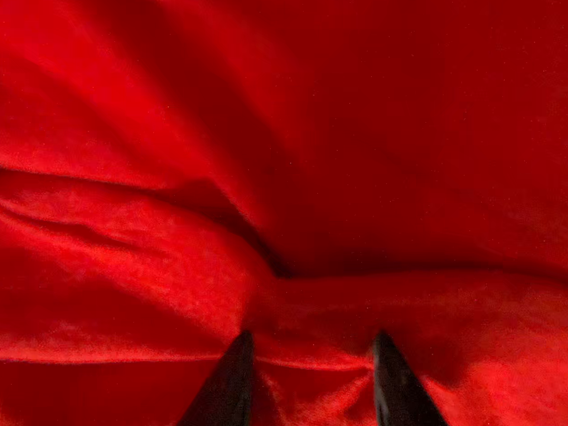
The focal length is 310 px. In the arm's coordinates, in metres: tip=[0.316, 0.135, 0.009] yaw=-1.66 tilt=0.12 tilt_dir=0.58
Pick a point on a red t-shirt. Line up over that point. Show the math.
Red t-shirt: pixel (317, 102)
Going straight down, the gripper lands at: (311, 352)
Error right in the image ≈ 0.001 m
Error up in the image ≈ 0.070 m
Image right, in the arm's axes = (cos(yaw), sin(yaw)) = (cos(-1.66), sin(-1.66)) = (-0.089, -0.996)
Image up, in the arm's axes = (-sin(yaw), cos(yaw)) = (0.996, -0.089)
Move = error right × image right + error up × image up = 0.001 × (-0.089, -0.996) + 0.070 × (0.996, -0.089) = (0.070, -0.007) m
Goal = tip + move = (0.316, 0.135) + (0.070, -0.007) = (0.386, 0.128) m
Length of the move = √(0.070² + (-0.007)²) = 0.070 m
Lined up already (within 0.02 m)? 0.070 ≥ 0.02, so no
